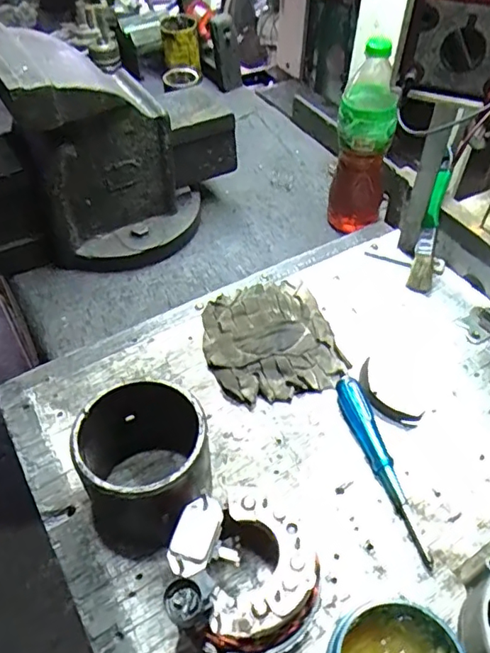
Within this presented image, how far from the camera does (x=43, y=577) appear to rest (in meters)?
1.273

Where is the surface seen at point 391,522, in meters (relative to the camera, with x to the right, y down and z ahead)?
(0.136, 0.183, 0.508)

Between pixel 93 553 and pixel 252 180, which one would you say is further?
pixel 252 180

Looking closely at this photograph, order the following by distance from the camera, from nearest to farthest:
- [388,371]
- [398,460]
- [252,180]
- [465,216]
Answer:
1. [398,460]
2. [388,371]
3. [465,216]
4. [252,180]

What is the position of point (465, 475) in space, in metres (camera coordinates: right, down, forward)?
(0.218, 0.148, 0.538)

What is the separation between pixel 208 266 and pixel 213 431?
297mm

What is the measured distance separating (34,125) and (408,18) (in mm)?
403

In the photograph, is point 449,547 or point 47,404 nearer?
point 449,547

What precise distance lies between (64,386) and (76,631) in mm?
862

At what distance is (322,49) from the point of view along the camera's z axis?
250.4cm

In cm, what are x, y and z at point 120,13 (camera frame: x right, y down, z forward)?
(-26.9, -67.6, 117.9)

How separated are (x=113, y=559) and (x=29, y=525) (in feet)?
3.291

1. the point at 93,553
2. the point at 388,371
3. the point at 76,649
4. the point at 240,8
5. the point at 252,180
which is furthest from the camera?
the point at 240,8

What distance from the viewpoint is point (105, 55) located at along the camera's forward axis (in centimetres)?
123.8

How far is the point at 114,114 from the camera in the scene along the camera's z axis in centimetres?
66.5

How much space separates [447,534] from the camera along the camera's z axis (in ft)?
1.637

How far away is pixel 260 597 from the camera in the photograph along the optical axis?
39.1cm

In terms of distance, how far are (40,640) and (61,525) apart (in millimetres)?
907

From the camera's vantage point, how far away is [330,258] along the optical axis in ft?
2.499

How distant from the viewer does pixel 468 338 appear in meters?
0.658

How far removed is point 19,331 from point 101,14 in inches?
37.81

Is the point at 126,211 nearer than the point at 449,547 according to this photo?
No

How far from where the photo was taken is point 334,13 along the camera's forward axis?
2.354m
